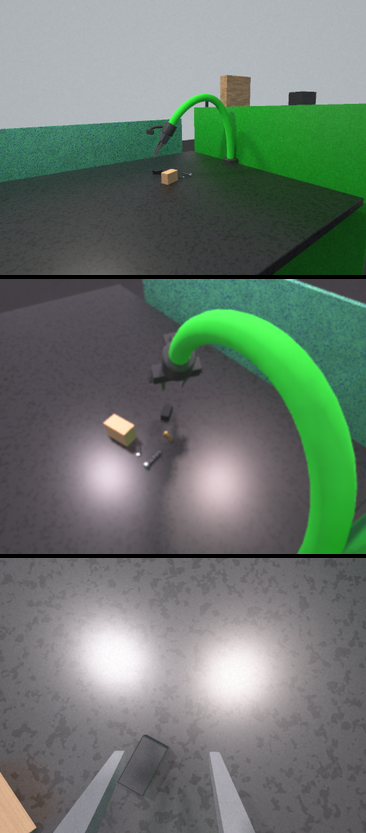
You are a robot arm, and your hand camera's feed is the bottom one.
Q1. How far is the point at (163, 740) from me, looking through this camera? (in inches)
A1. 7.8 in

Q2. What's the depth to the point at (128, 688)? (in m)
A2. 0.207 m

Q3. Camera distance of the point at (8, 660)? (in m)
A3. 0.210 m

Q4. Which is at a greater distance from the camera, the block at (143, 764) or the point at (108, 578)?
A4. the point at (108, 578)

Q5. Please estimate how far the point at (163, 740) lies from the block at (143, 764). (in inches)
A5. 1.3 in

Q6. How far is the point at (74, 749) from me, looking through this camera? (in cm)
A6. 19.7 cm

